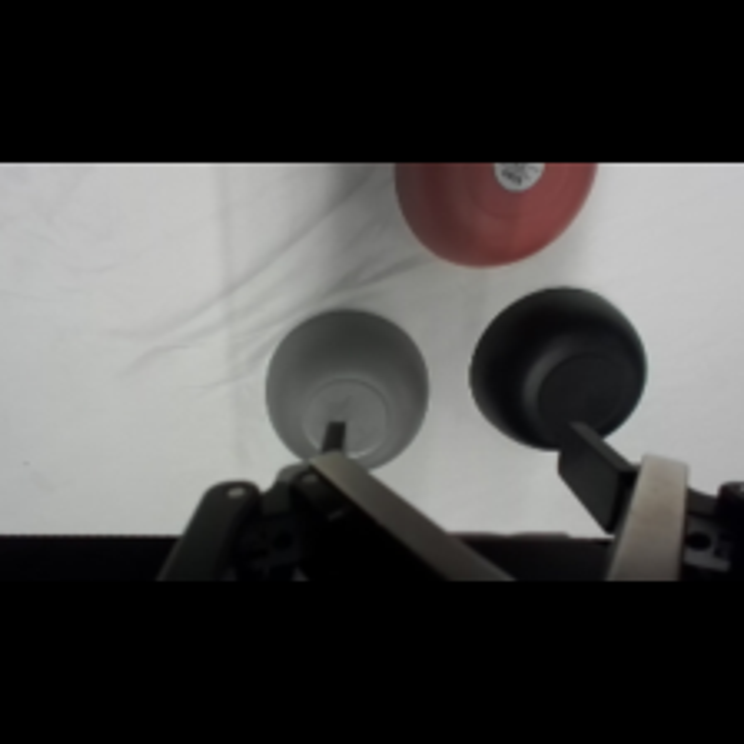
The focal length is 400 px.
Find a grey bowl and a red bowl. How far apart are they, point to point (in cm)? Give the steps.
Grey bowl: pixel (347, 386), depth ~ 37.0 cm
Red bowl: pixel (493, 204), depth ~ 33.8 cm
Offset in the image plane ~ 19.9 cm
Depth offset = 37.0 - 33.8 = 3.2 cm
Total distance = sqrt(offset in the image plane**2 + depth offset**2) = sqrt(19.9**2 + 3.2**2) = 20.2 cm
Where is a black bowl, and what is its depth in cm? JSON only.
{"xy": [556, 370], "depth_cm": 38.5}
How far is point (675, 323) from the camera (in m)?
0.433
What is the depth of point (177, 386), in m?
0.428
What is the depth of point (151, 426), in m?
0.442
